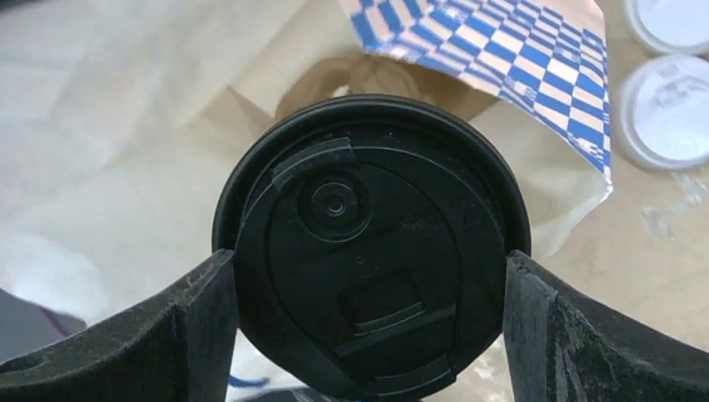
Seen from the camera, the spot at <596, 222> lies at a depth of 45.3 centimeters.
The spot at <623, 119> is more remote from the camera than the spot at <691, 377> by 36.2 centimeters.
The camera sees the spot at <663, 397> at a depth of 6.1 centimeters.
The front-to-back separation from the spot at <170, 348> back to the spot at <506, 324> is 4.0 centimeters.
